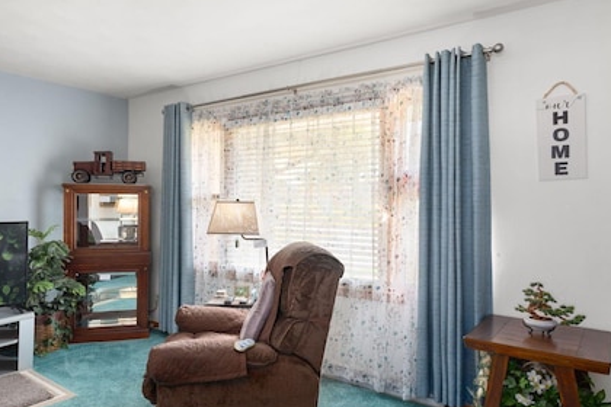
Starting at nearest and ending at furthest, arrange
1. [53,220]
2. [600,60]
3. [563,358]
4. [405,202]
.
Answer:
[563,358]
[600,60]
[405,202]
[53,220]

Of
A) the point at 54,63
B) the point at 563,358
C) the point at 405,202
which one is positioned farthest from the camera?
the point at 54,63

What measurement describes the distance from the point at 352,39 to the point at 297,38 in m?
0.40

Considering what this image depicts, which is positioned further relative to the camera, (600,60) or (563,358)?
(600,60)

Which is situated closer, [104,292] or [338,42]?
[338,42]

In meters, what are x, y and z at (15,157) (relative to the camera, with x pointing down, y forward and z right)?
(-0.42, 3.90, -2.68)

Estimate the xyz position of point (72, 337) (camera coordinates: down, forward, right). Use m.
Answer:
(1.27, 3.99, -2.20)

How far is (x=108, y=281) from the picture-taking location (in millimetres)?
4126

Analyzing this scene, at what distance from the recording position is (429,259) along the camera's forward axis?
2.68m

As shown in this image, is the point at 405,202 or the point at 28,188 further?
the point at 28,188

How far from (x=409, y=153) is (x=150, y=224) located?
112 inches

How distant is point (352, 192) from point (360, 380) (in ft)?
4.51

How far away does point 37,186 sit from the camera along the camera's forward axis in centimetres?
406

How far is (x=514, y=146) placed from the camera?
2.51m

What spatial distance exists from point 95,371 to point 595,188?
3658mm

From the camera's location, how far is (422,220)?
2.69 metres

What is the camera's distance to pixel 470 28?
2.66 metres

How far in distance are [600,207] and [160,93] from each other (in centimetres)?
404

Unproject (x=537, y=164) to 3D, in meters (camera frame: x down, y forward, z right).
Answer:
(-0.23, 2.44, 1.36)

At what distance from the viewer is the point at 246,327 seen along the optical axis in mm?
2216

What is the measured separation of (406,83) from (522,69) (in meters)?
0.71

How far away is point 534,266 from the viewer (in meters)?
2.45

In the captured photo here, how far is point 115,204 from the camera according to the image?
4129mm
